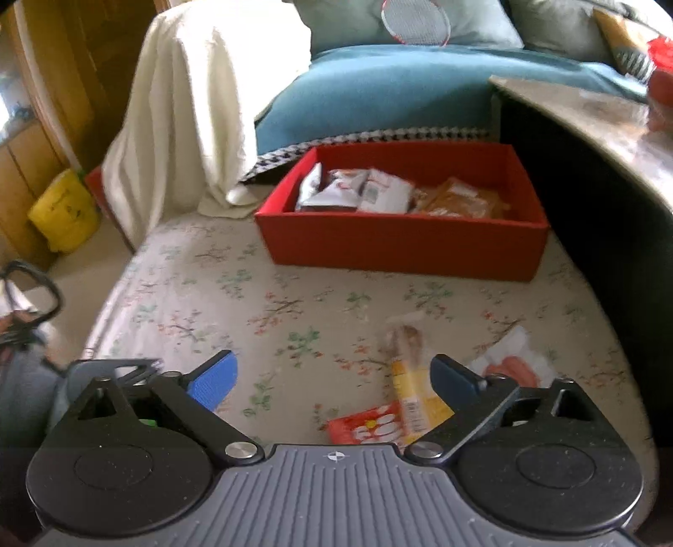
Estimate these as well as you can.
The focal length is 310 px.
<question>the spot at 375,309 further from lens than the spot at 168,421</question>
<answer>yes</answer>
<question>How far apart are the spot at 471,468 and the spot at 168,421 in real space, point to point? Answer in millimetres. No need to be exact.</question>
<answer>About 72 millimeters apart.</answer>
<question>How far away does the spot at 411,269 sit from the point where this was shot? Answer in millimetres. No need to be exact.</question>
<answer>Maybe 305 millimeters.</answer>
<question>How far from the spot at 159,107 is the spot at 411,269? Answer in millimetres. No need to be exact.</question>
<answer>Approximately 443 millimeters.</answer>
<question>Please tell me the depth of the spot at 102,191 as seen from the camera. Answer in millimetres. No need to be exact.</question>
<answer>Roughly 486 millimeters from the viewpoint.</answer>
<question>From the camera's point of view, is the spot at 471,468 more than 30 millimeters away?</question>
<answer>yes</answer>
